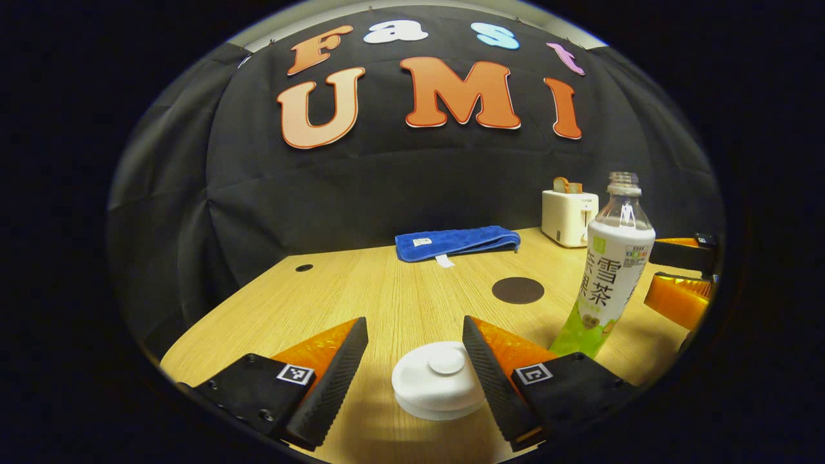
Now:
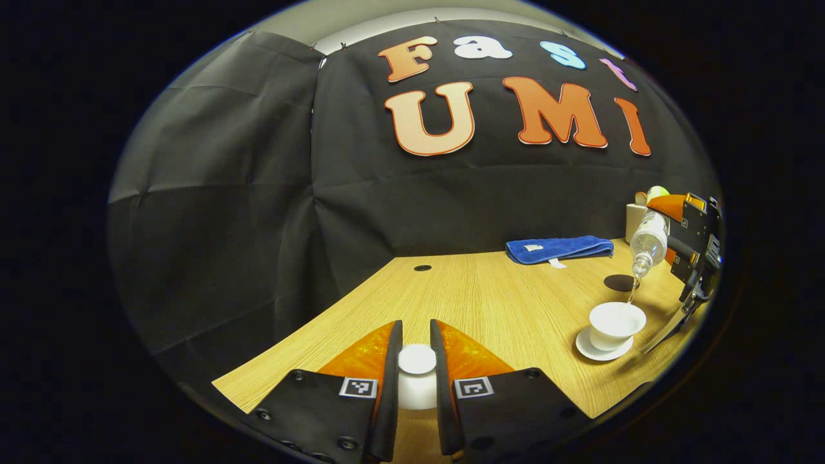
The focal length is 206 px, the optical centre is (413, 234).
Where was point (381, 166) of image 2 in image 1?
[265, 163]
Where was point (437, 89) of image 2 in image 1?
[328, 77]
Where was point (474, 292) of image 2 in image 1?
[333, 297]
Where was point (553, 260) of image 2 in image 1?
[440, 257]
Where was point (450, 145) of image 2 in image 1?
[331, 134]
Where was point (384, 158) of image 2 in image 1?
[271, 154]
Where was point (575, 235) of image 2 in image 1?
[478, 226]
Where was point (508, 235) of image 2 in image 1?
[395, 229]
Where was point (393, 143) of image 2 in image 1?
[279, 138]
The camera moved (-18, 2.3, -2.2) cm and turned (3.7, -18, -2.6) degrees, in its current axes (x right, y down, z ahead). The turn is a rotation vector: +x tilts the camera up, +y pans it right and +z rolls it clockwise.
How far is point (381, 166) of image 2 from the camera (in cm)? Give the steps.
In image 1: (265, 163)
Lens distortion: too large to triangulate
Depth by eye: about 67.8 cm
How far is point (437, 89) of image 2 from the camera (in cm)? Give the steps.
In image 1: (328, 77)
Lens distortion: too large to triangulate
Depth by eye: about 54.9 cm
